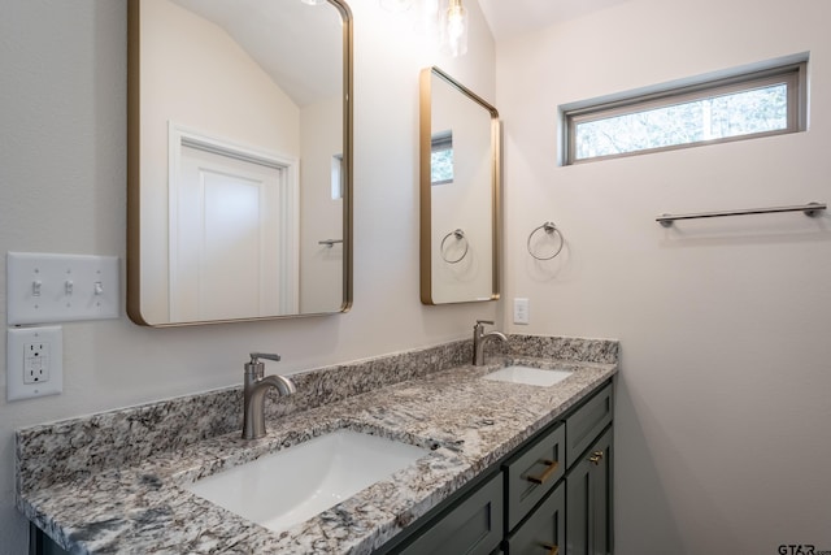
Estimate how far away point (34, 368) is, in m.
0.767
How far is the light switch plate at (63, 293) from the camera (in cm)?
80.2
